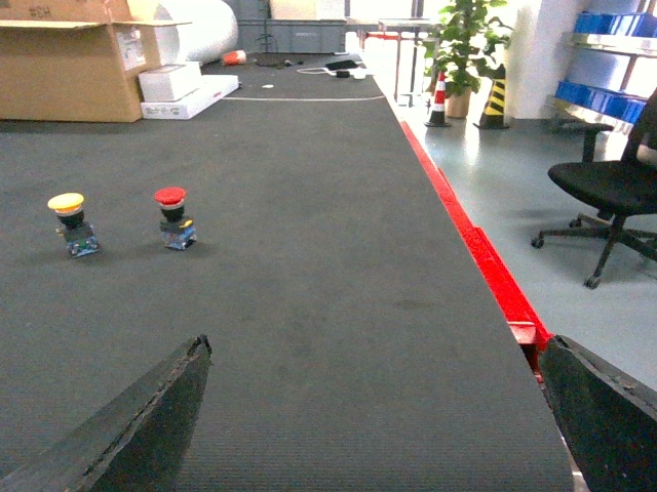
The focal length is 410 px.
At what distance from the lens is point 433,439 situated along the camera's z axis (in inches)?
12.87

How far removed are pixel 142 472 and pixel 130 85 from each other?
1292 millimetres

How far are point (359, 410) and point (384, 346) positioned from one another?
0.08 m

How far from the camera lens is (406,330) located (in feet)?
1.41

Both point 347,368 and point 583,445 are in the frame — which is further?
point 347,368

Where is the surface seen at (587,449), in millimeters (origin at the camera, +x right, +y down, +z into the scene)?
(51, 40, 83)

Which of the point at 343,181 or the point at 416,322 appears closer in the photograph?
the point at 416,322

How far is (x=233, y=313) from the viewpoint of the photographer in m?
0.45

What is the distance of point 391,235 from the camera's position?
0.61 metres

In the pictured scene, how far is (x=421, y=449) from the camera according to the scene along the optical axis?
12.63 inches

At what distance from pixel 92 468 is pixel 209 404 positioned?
0.31 m

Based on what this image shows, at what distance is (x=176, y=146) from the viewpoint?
98.3 cm

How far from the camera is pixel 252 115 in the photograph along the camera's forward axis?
126.4 cm

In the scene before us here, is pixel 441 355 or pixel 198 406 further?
pixel 441 355

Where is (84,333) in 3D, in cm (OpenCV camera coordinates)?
(-25.4, 8.0, 41.9)

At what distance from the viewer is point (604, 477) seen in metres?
0.08

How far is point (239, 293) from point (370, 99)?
119.1cm

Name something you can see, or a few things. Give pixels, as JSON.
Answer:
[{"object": "office chair", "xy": [616, 200]}]
